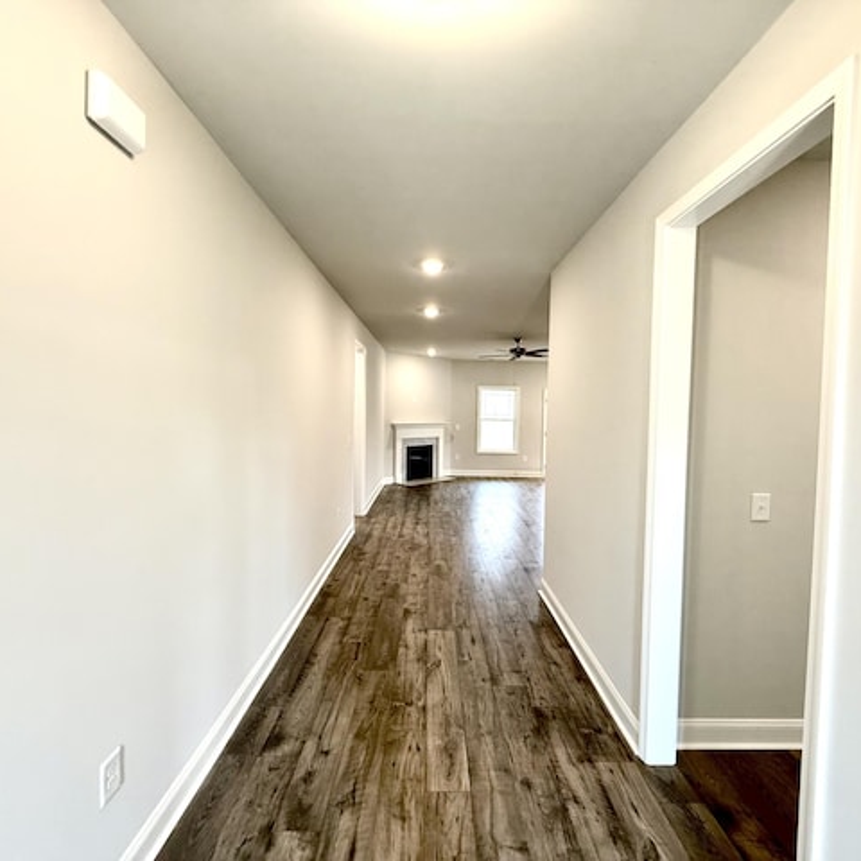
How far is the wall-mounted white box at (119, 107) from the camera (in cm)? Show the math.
Edges: (85, 82), (146, 143)
Real size ≈ 21.9 cm
Size in pixels = √((146 - 85)² + (143 - 82)²) = 86 px
Focal length ≈ 520 px
Depth = focal length × real size / size in pixels = 520 × 21.9 / 86 = 132.4 cm
